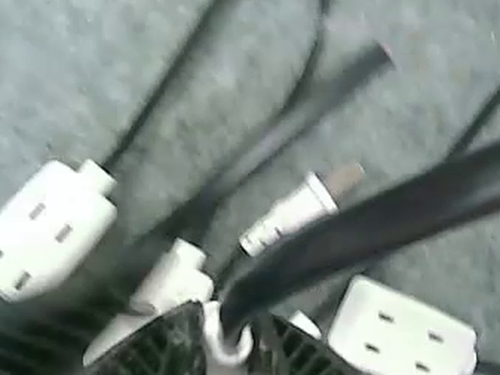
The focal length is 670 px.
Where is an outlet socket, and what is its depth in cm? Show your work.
Location: (40, 229)
Opposite edges: (10, 198), (80, 260)
Span in the image = √((80 − 10)² + (260 − 198)²) = 94 px
True span ≈ 3.3 cm
Depth = focal length × true span ÷ span in the image = 670 × 3.3 ÷ 94 = 23.5 cm
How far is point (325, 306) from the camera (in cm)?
26.1
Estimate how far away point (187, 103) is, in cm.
25.8
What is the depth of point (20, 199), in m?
0.236
